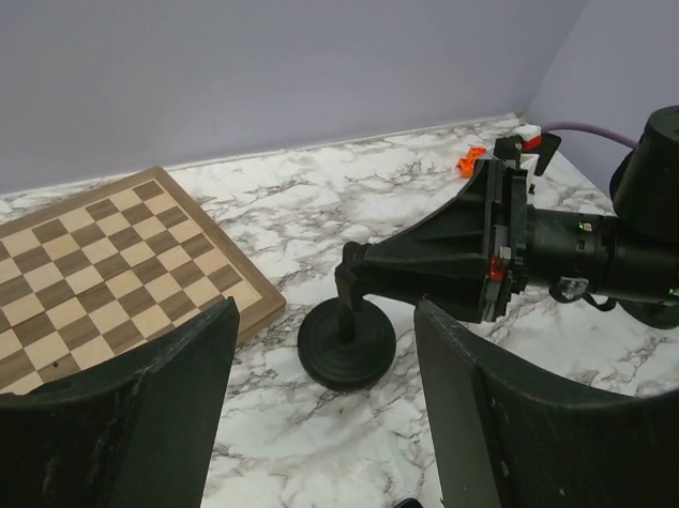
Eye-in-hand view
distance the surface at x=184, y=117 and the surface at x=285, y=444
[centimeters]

44.6

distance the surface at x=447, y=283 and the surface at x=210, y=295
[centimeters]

29.3

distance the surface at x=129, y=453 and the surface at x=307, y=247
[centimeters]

50.1

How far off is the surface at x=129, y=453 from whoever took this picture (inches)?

2.9

